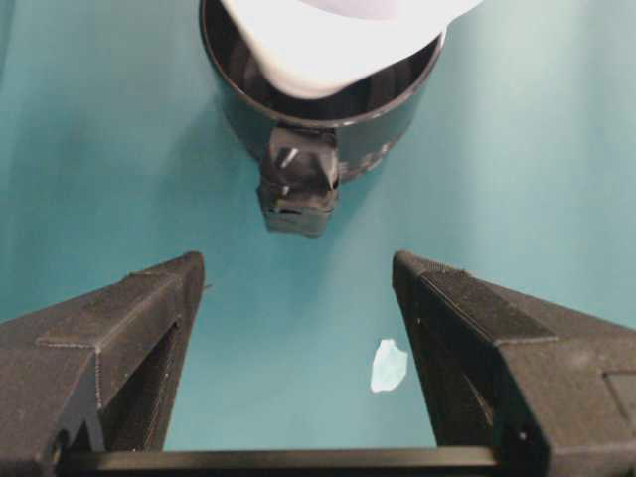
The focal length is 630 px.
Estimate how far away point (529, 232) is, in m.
0.227
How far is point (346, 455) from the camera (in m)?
0.071
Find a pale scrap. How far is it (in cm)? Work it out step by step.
Position in the image: (388, 365)
Edges: (389, 338), (389, 392)
Apparent size = 392 - 338 = 54 px
Real size ~ 1.8 cm
Distance = focal length * real size / apparent size = 630 * 1.8 / 54 = 21.0 cm
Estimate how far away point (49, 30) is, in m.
0.245
